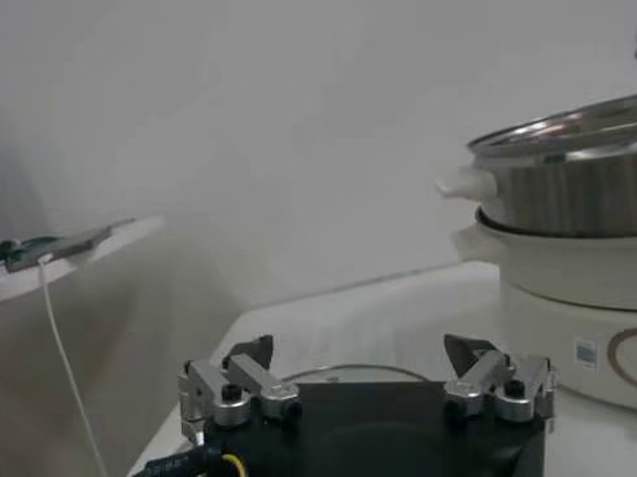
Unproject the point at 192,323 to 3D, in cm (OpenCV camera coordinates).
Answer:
(-24.0, 16.3, 82.6)

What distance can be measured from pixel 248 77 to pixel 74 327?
1.942ft

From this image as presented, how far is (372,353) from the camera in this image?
52.0cm

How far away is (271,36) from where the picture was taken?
68.6 cm

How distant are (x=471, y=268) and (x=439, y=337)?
22.6cm

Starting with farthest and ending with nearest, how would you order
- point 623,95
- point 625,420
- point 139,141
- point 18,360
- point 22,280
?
point 18,360
point 139,141
point 623,95
point 22,280
point 625,420

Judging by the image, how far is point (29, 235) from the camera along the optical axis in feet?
2.684

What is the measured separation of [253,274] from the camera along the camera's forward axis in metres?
0.787

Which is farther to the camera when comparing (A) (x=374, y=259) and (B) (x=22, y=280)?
(A) (x=374, y=259)

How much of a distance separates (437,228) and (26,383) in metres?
0.897

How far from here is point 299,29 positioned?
678 millimetres

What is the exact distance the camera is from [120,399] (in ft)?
2.910

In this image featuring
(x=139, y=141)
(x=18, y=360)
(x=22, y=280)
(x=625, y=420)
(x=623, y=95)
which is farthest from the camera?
(x=18, y=360)

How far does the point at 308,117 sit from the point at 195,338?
47.0 centimetres

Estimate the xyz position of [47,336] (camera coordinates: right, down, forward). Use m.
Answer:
(-0.546, 0.198, 0.876)

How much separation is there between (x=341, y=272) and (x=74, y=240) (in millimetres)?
421

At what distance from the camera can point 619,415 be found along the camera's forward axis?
1.016 feet

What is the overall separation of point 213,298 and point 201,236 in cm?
12.1

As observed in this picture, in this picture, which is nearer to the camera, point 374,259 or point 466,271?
point 466,271

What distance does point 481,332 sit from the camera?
1.639 feet

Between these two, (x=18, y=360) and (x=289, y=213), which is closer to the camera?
(x=289, y=213)

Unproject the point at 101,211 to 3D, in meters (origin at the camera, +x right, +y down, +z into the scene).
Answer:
(-0.394, -0.048, 0.792)

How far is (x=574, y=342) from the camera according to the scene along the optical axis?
1.047 feet
